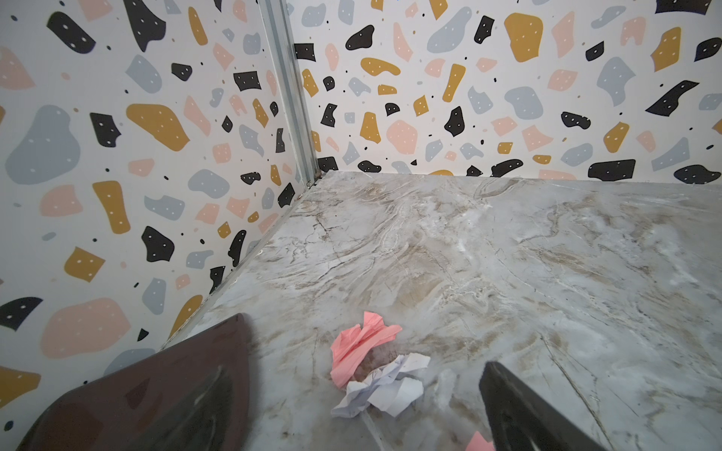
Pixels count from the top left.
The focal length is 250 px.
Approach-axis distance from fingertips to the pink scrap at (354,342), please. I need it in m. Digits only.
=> 0.09
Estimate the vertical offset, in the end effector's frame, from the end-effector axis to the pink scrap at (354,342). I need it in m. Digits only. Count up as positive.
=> -0.08
